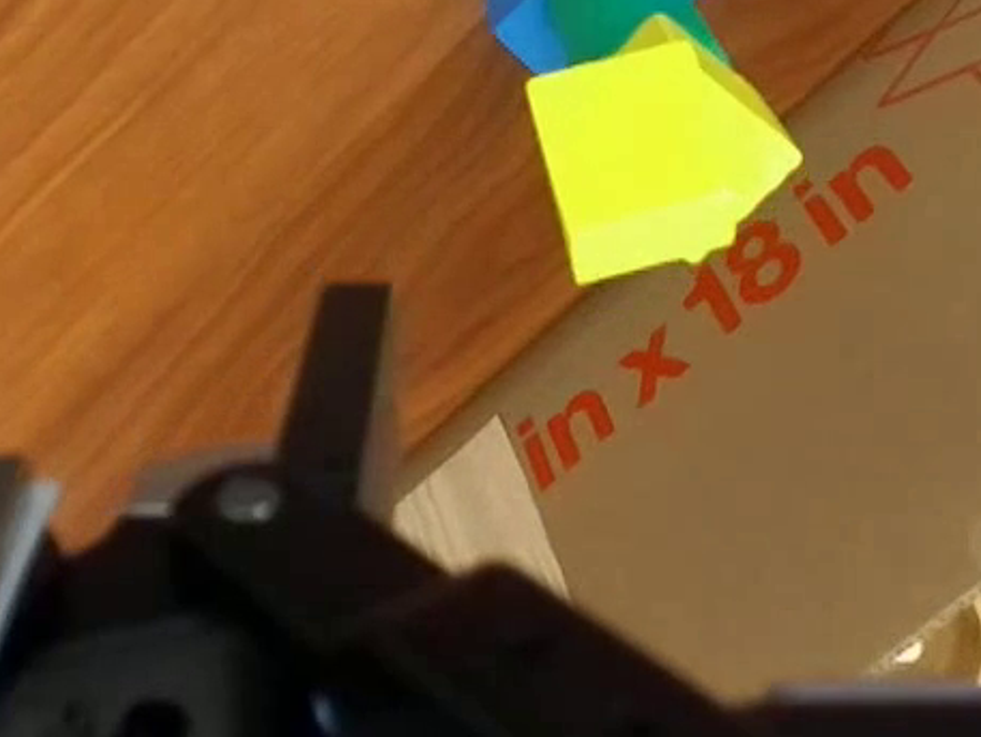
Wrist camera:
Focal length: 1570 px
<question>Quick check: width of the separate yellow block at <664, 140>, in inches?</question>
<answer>1.5in.</answer>
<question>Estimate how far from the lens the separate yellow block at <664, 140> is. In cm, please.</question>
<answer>26.8cm.</answer>
